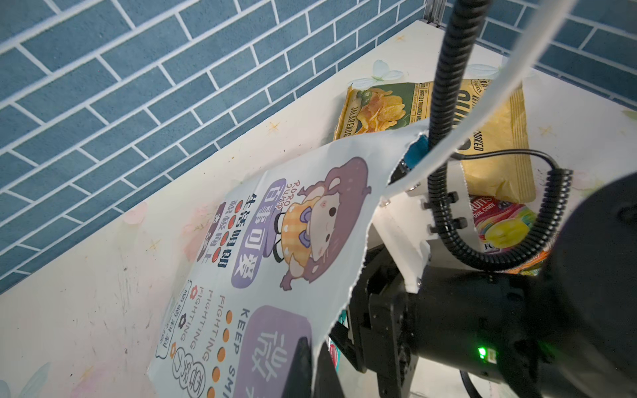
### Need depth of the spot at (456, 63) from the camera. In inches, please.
Around 3.0 inches.

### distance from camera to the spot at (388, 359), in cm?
Its depth is about 12.2 centimetres.

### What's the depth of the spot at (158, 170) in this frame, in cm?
47.5 centimetres.

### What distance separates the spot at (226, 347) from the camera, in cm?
Somewhere near 13.5 centimetres.

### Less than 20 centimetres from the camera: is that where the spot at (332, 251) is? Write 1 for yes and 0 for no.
1

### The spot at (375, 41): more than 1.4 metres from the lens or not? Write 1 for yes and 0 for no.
0

